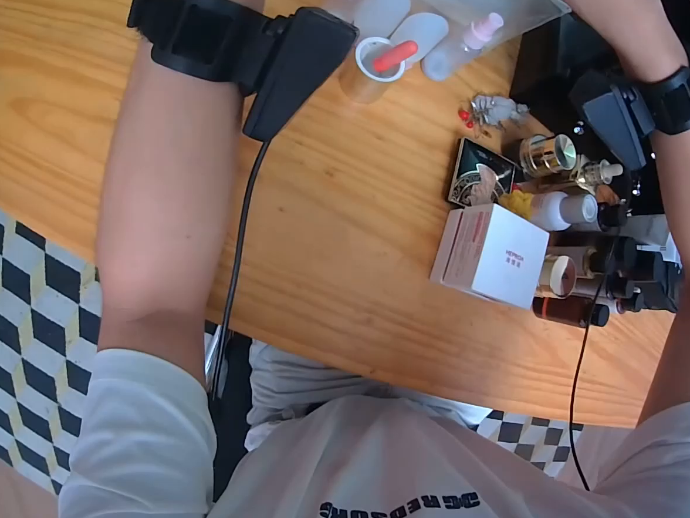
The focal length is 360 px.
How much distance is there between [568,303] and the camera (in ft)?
1.087

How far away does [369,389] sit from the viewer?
495 mm

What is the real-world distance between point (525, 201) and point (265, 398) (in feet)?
1.437

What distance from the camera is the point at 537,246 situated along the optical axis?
284 mm

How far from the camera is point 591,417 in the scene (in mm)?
427

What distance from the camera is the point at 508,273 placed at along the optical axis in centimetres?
27.7

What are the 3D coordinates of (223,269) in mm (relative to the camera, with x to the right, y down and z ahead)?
(-99, 9, 284)

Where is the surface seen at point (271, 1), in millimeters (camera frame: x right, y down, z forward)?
(-71, -250, 281)

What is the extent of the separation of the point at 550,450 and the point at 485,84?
1.919 meters

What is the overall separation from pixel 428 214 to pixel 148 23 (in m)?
0.279

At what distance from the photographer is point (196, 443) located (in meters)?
0.171

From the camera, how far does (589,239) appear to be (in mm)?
342

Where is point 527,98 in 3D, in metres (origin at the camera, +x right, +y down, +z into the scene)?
(0.217, -0.185, 0.356)

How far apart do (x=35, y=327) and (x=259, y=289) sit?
3.623 feet

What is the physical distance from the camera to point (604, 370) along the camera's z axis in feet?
1.388

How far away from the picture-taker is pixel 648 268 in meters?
0.326
